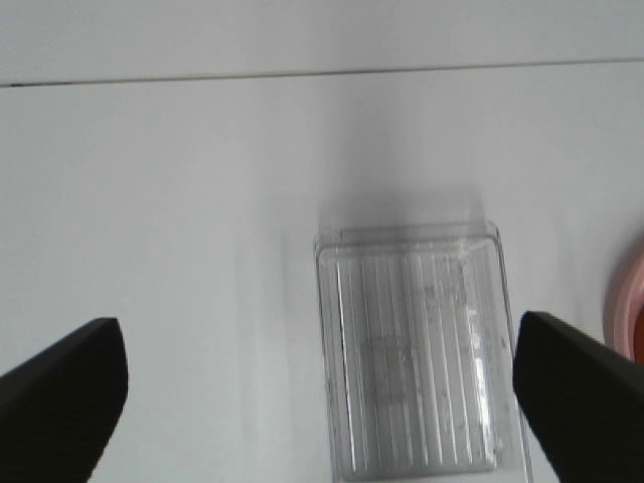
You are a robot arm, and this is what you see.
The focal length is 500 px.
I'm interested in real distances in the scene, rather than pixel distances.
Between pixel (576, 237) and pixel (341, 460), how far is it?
25.2 centimetres
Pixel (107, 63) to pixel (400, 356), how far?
34.0 centimetres
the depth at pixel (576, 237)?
40.1 centimetres
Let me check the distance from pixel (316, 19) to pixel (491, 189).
20.7 centimetres
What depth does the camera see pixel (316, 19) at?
42.9 centimetres
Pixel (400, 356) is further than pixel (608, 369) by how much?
29.6 centimetres
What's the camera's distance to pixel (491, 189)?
40.7 centimetres
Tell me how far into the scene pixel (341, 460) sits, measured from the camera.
37.4 centimetres
